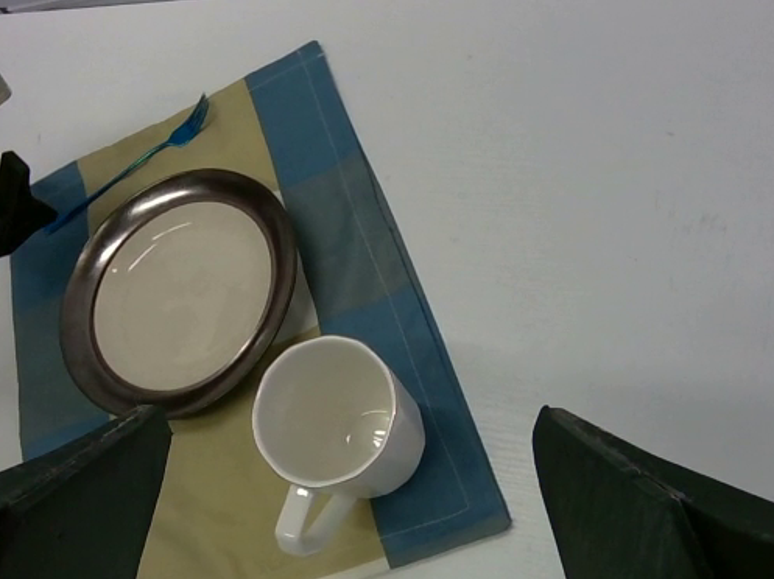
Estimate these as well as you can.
(1) Guess how far the plate at pixel (181, 294) is from the lens.
Solution: 51.7 centimetres
(2) Exercise: find the lateral displacement from the fingertips to the plate at pixel (181, 294).
Solution: left: 14.1 centimetres
(3) How far to the left or right of where the gripper is pointing is the mug at pixel (337, 419)?
Solution: left: 0.7 centimetres
(4) Would the mug at pixel (337, 419) remain out ahead of the end effector after it moves 20 centimetres forward?
Solution: no
